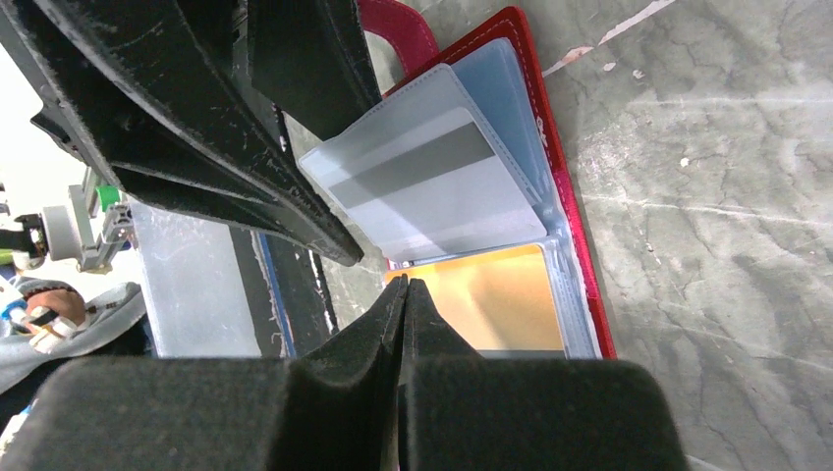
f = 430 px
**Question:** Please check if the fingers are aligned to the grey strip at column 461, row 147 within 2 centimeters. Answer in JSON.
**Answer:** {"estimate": false}

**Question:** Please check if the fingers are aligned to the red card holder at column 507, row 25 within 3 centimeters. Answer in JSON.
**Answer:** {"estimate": false}

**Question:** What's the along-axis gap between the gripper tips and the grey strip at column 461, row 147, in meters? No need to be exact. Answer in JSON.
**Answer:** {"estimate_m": 0.03}

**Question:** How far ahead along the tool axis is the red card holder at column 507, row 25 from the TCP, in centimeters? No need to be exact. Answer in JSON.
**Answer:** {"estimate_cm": 7}

